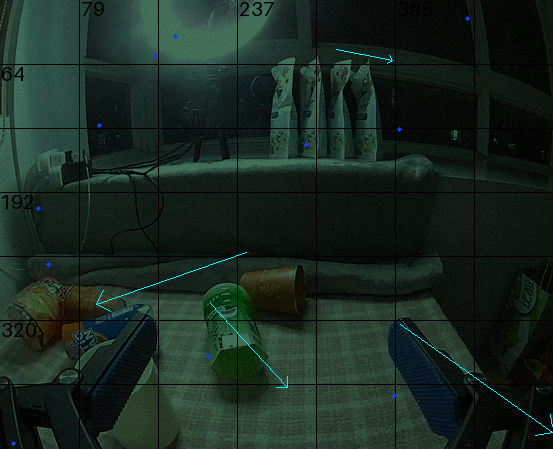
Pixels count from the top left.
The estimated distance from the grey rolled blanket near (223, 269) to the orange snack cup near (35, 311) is 30 cm.
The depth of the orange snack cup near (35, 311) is 26 cm.
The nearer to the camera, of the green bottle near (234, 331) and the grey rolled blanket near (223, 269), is the green bottle.
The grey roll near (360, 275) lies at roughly 40 cm from the camera.
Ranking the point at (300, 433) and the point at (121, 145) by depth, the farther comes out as the point at (121, 145).
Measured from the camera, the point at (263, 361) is 27 cm away.
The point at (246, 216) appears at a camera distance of 45 cm.
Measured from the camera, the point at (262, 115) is 114 cm away.
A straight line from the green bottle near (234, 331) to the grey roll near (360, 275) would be 21 cm long.
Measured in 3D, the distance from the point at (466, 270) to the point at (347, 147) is 35 cm.
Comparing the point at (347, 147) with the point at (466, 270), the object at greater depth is the point at (347, 147).
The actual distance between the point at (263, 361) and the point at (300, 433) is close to 9 cm.
